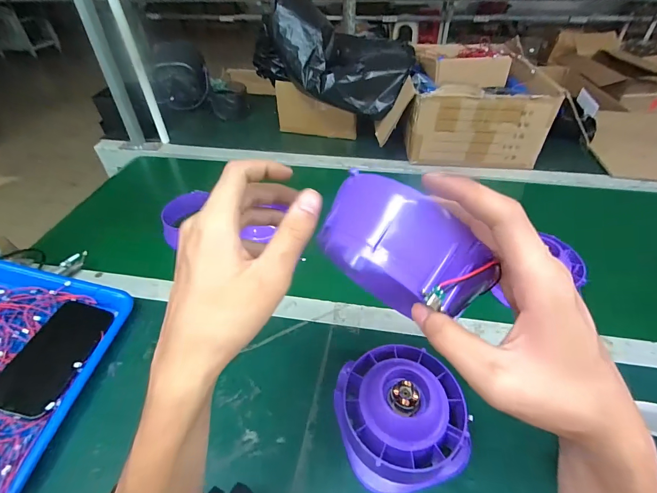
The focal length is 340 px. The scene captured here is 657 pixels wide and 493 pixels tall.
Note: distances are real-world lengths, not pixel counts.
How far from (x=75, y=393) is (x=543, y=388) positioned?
484mm

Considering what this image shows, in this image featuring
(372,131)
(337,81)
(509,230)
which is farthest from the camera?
(372,131)

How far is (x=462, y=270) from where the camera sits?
203mm

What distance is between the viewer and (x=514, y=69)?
80.6 cm

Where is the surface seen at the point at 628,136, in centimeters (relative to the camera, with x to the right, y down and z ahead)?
(82.3, -30.5, 91.6)

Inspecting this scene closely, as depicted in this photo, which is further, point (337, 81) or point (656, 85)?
point (656, 85)

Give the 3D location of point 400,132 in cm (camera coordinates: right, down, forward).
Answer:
(17.6, -28.2, 81.8)

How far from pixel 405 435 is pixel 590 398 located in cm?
22.0

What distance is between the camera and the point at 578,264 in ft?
1.71

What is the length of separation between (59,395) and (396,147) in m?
0.78

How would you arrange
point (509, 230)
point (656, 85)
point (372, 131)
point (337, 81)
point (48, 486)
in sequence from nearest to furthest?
point (509, 230) → point (48, 486) → point (337, 81) → point (372, 131) → point (656, 85)

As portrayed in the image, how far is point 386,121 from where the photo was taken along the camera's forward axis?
2.589 ft

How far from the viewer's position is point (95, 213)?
78.0cm

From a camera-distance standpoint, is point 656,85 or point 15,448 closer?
point 15,448

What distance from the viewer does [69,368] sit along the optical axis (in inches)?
16.70

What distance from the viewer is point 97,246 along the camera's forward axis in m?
0.78

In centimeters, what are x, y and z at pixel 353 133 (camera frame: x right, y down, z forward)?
(6.5, -30.1, 87.6)

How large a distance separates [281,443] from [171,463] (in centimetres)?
21.4

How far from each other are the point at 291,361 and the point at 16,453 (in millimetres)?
305

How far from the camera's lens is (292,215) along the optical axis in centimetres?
20.1

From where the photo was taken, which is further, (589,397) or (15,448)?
(15,448)

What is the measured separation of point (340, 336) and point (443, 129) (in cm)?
51.4

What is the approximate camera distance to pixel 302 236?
0.20m
